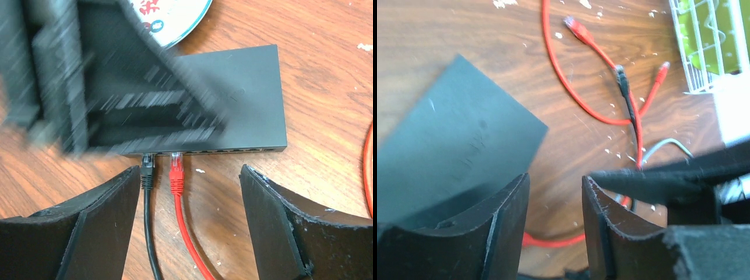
I need to center on the black switch located at (239, 99). Shift left or right?
Right.

What distance lies between the red plug located at (176, 170) and the tips of the gripper, in metres?
About 0.065 metres.

From the wrist camera view, is the black plug located at (146, 166) on the gripper's left side?
Yes.

how far is the black switch located at (239, 99) in front of gripper along the direction its pointing
[metres]
About 0.084 metres.

What forward distance along the gripper's axis separates the fingertips from the black plug located at (146, 166), in metres?
About 0.045 metres.

